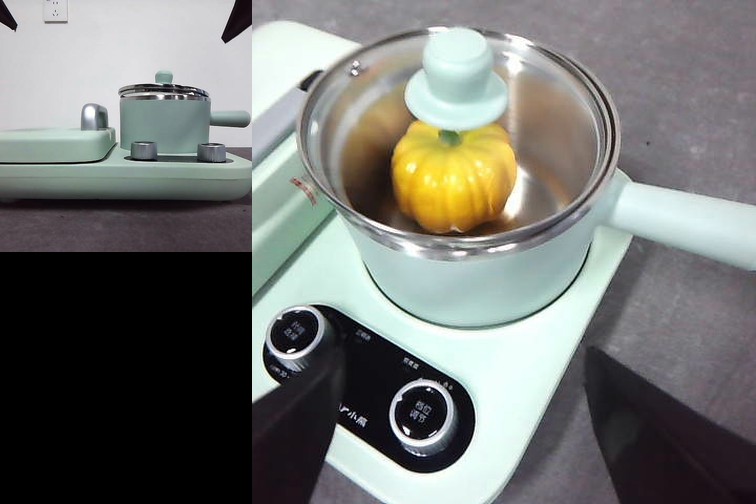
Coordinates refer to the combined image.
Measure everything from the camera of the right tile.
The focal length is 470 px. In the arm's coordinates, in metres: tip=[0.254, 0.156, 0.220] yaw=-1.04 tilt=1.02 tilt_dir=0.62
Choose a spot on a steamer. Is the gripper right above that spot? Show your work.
Steamer: pixel (464, 277)
Spot straight below the gripper: (497, 479)
Offset right in the picture ≈ -0.008 m
Offset up in the picture ≈ 0.075 m
Picture right, in the arm's axes = (cos(yaw), sin(yaw)) = (cos(-1.04), sin(-1.04)) = (0.506, -0.862)
Picture up, in the arm's axes = (-sin(yaw), cos(yaw)) = (0.862, 0.506)
Move = offset right × picture right + offset up × picture up = -0.008 × (0.506, -0.862) + 0.075 × (0.862, 0.506) = (0.061, 0.045) m
Goal = tip + move = (0.254, 0.156) + (0.061, 0.045) = (0.315, 0.201) m
Length of the move = √(0.061² + 0.045²) = 0.076 m
Lined up (within 0.02 m)? 0.076 ≥ 0.02, so no
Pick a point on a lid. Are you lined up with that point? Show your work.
Lid: pixel (456, 73)
Spot straight below the gripper: (497, 479)
Offset right in the picture ≈ -0.005 m
Offset up in the picture ≈ 0.134 m
Picture right, in the arm's axes = (cos(yaw), sin(yaw)) = (cos(-1.04), sin(-1.04)) = (0.506, -0.862)
Picture up, in the arm's axes = (-sin(yaw), cos(yaw)) = (0.862, 0.506)
Move = offset right × picture right + offset up × picture up = -0.005 × (0.506, -0.862) + 0.134 × (0.862, 0.506) = (0.113, 0.072) m
Goal = tip + move = (0.254, 0.156) + (0.113, 0.072) = (0.367, 0.228) m
Length of the move = √(0.113² + 0.072²) = 0.134 m
Lined up (within 0.02 m)? 0.134 ≥ 0.02, so no
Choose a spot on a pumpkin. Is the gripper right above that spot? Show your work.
Pumpkin: pixel (454, 184)
Spot straight below the gripper: (497, 479)
Offset right in the picture ≈ -0.017 m
Offset up in the picture ≈ 0.148 m
Picture right, in the arm's axes = (cos(yaw), sin(yaw)) = (cos(-1.04), sin(-1.04)) = (0.506, -0.862)
Picture up, in the arm's axes = (-sin(yaw), cos(yaw)) = (0.862, 0.506)
Move = offset right × picture right + offset up × picture up = -0.017 × (0.506, -0.862) + 0.148 × (0.862, 0.506) = (0.119, 0.090) m
Goal = tip + move = (0.254, 0.156) + (0.119, 0.090) = (0.373, 0.246) m
Length of the move = √(0.119² + 0.090²) = 0.149 m
Lined up (within 0.02 m)? 0.149 ≥ 0.02, so no
